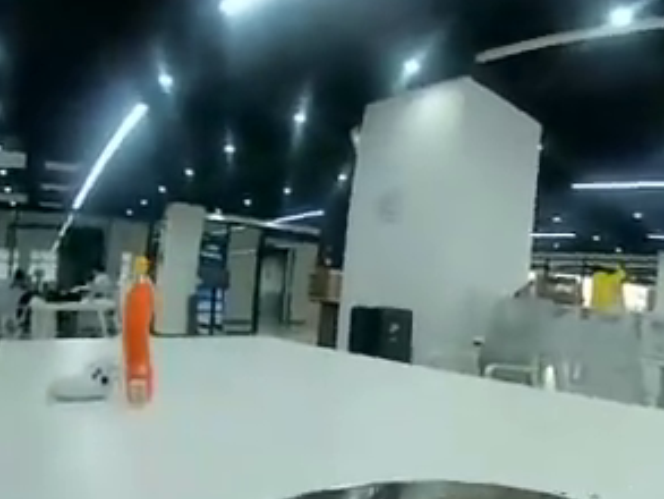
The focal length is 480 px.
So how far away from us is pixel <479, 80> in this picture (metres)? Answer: approx. 3.596 m
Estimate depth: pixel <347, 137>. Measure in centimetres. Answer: approx. 495.9 cm
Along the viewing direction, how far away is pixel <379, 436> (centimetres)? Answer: approx. 62.8 cm
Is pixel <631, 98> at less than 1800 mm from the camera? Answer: nope
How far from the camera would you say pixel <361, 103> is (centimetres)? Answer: approx. 424.0 cm
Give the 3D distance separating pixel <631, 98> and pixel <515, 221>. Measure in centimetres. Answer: approx. 144.0 cm
